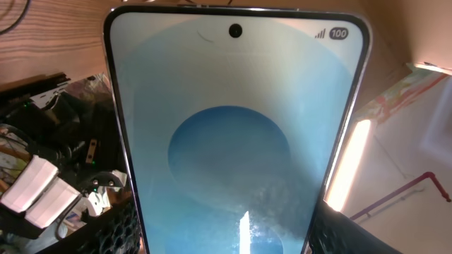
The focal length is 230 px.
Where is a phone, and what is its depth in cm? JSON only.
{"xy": [236, 77], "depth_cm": 6.6}
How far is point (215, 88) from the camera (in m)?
0.068
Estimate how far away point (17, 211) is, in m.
0.485
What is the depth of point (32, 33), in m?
0.340
